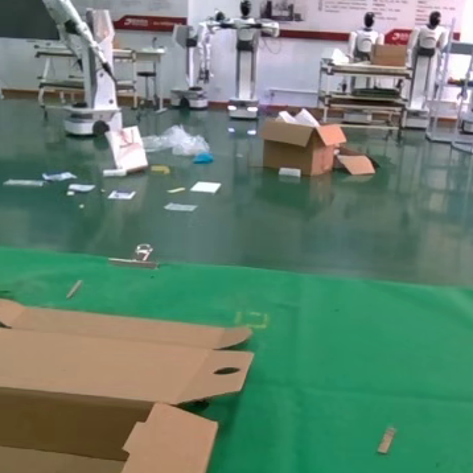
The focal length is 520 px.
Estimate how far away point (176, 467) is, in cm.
34.2
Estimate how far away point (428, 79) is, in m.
5.262
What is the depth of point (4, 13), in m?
5.453
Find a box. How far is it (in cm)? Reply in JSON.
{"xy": [300, 147], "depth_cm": 401.5}
